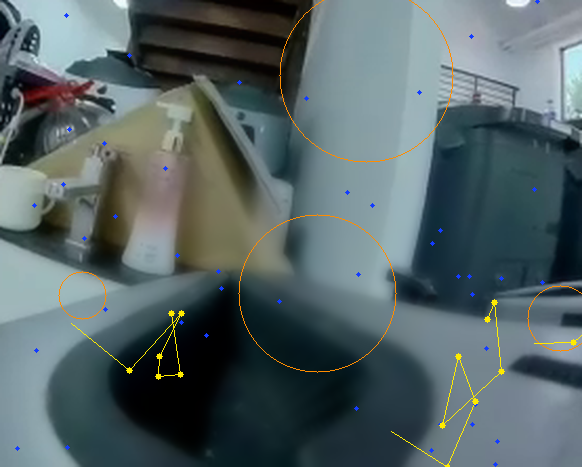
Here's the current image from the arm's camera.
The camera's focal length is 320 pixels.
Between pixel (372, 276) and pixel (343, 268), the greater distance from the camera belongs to pixel (343, 268).
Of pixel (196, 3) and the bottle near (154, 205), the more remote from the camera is pixel (196, 3).
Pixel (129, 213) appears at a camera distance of 49.5 centimetres.
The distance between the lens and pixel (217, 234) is 53.5 centimetres.
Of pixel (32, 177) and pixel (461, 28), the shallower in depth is pixel (32, 177).
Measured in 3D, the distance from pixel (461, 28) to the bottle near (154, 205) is 637.1 centimetres.
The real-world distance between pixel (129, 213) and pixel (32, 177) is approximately 17.2 centimetres.
